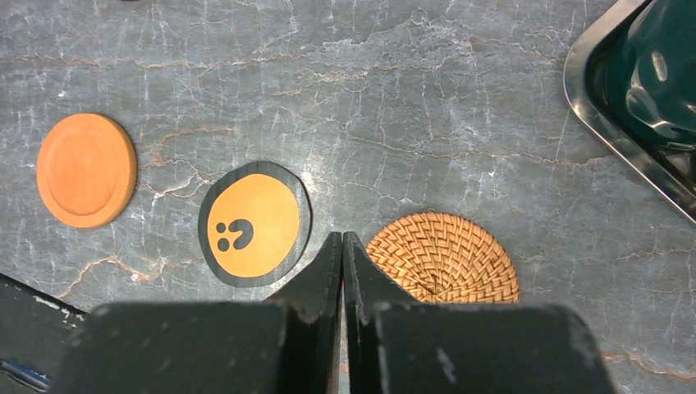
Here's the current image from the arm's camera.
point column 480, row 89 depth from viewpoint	219mm.
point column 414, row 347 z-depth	31mm.
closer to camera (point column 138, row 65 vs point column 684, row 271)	Point column 684, row 271.
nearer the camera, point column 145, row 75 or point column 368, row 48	Point column 368, row 48.
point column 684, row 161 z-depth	194mm.
